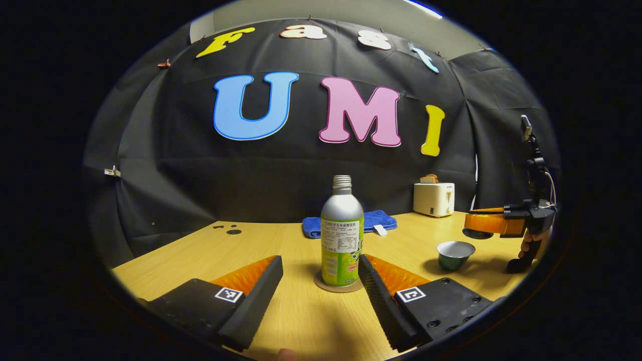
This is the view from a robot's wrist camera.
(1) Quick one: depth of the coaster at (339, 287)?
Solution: 7.7 in
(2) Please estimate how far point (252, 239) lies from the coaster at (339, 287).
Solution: 12.5 in
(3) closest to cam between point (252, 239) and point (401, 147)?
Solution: point (252, 239)
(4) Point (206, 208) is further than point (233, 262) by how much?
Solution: 9.7 in
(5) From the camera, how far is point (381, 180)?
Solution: 25.0 in
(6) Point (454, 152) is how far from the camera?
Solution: 26.6 in
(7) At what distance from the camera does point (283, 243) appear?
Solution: 15.8 in
